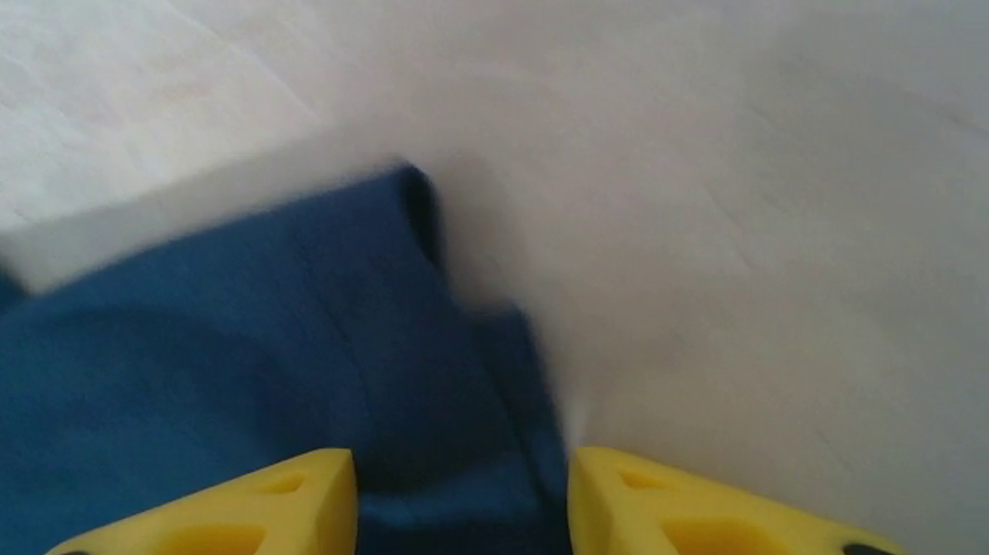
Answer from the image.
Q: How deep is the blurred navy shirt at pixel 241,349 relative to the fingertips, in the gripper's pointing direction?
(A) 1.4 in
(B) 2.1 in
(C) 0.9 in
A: (C)
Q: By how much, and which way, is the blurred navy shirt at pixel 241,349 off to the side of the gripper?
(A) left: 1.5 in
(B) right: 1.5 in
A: (A)
